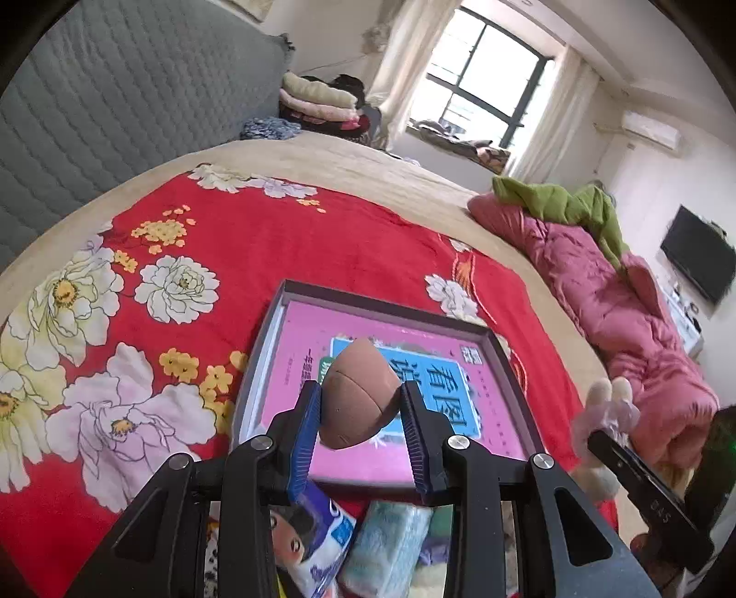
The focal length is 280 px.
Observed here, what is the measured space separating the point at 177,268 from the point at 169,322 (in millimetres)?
88

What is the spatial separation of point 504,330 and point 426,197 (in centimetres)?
72.8

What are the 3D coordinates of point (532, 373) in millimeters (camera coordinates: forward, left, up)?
(393, -273, -93)

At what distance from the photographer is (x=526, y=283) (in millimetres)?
719

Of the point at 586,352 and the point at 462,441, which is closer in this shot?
the point at 462,441

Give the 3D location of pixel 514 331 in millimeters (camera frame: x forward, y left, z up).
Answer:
(465, -276, -30)

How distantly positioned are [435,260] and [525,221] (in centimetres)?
62.2

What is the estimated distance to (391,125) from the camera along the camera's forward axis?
2.086m

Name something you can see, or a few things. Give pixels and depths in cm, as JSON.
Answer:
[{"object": "shallow box", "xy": [391, 307], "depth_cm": 36.2}, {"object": "brown egg-shaped sponge", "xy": [361, 398], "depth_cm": 11.3}, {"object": "red floral blanket", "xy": [285, 239], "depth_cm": 42.6}]

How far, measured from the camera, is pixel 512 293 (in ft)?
1.882

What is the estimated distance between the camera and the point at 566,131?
199.9 cm

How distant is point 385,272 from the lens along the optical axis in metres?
0.456

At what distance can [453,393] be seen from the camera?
311 mm

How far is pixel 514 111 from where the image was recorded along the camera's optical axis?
251.5 cm

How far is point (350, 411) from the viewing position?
112mm

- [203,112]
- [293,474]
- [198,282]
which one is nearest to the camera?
[293,474]

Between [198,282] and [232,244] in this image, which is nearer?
[198,282]

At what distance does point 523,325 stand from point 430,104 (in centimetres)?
332.1
